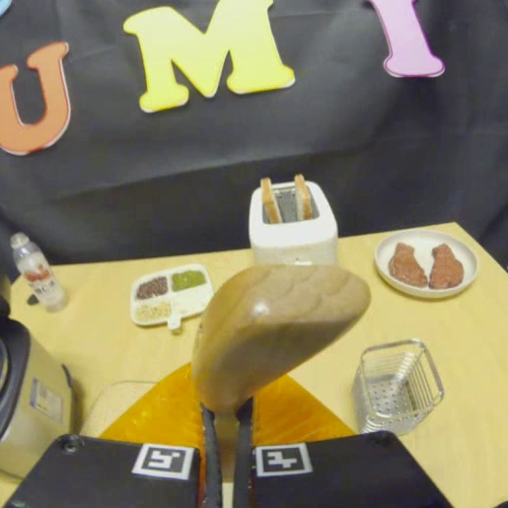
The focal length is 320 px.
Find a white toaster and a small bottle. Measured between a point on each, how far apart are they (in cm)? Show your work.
White toaster: pixel (296, 241), depth: about 40.6 cm
Small bottle: pixel (29, 258), depth: about 53.5 cm
Offset in the image plane: about 47.1 cm
Depth offset = 53.5 - 40.6 = 12.9 cm
Straight-line distance = sqrt(offset in the image plane^2 + depth offset^2) = sqrt(47.1^2 + 12.9^2) = 48.8 cm
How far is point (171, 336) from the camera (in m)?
0.494
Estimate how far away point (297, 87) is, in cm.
62.2
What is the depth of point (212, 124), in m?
0.677
